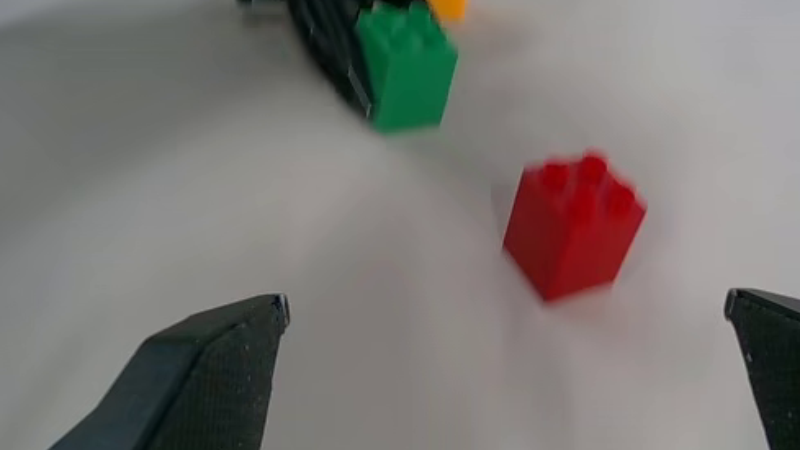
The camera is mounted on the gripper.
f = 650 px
Which way does the green cube located at 413,58 slide in the picture if it's pulled away from the red cube located at 576,218, left or right? Left
Scanning the photo from left to right, which object comes up first: the green cube located at 413,58 or the red cube located at 576,218? The green cube
